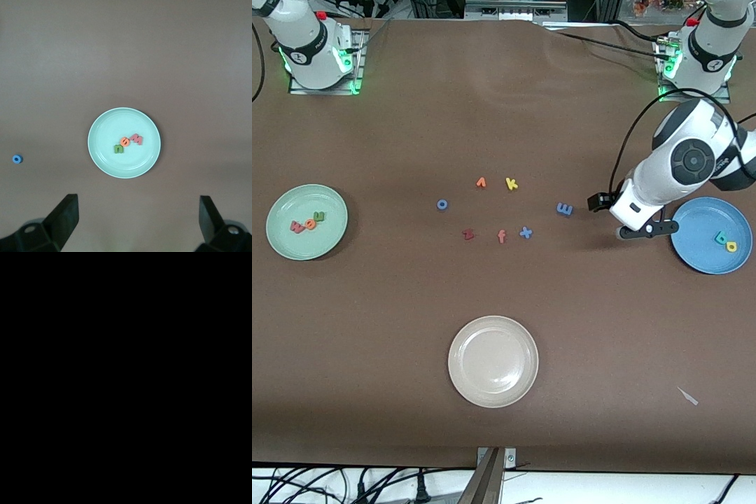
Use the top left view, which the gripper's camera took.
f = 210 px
Tell me the gap between the fingertips and the green plate @ (102, 161). Answer: 0.447 m
